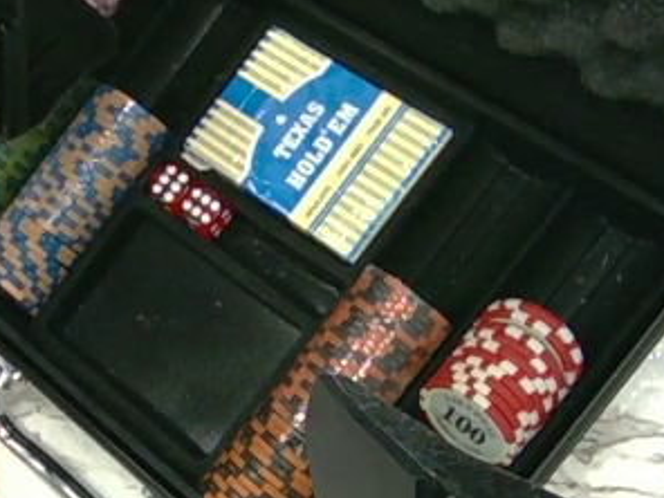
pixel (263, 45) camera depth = 424 millimetres.
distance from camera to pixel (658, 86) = 363 millimetres.
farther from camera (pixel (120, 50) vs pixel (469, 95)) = Pixel (120, 50).
